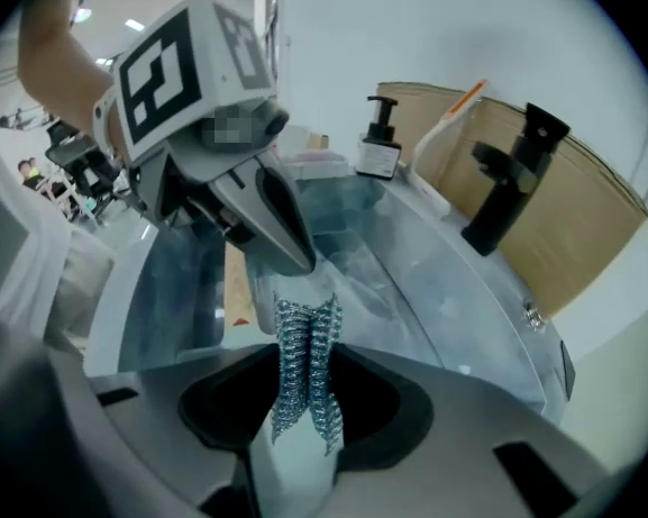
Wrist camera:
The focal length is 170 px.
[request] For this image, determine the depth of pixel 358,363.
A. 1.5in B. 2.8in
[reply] B
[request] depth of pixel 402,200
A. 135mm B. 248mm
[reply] B
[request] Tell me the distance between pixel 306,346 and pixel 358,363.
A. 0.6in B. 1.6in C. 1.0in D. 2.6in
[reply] B
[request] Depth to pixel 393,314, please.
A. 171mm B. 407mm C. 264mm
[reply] C
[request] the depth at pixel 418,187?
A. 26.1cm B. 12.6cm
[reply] A
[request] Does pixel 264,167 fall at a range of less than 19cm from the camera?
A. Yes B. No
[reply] A
